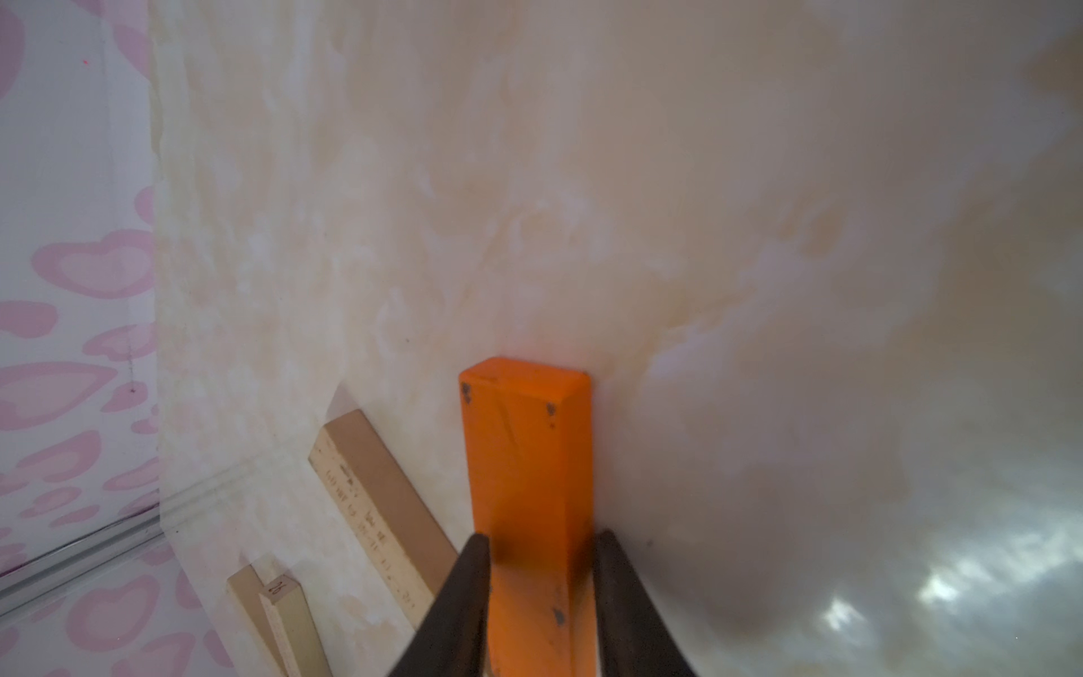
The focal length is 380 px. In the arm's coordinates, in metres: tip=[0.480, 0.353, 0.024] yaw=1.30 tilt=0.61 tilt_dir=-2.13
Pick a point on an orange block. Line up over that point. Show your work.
Orange block: at (528, 469)
Spot straight below the gripper: (538, 556)
Offset right in the picture ≈ 0.000 m
Offset up in the picture ≈ 0.026 m
Picture right, in the arm's axes = (cos(yaw), sin(yaw)) = (cos(1.30), sin(1.30)) = (0.267, 0.964)
Picture up, in the arm's axes = (-sin(yaw), cos(yaw)) = (-0.964, 0.267)
Move = offset right × picture right + offset up × picture up = 0.000 × (0.267, 0.964) + 0.026 × (-0.964, 0.267) = (-0.025, 0.007) m
Target = tip + move = (0.480, 0.353) + (-0.025, 0.007) = (0.455, 0.360) m
Distance to move = √((-0.025)² + 0.007²) = 0.026 m
Lined up to begin with (within 0.02 m)? 0.026 ≥ 0.02, so no
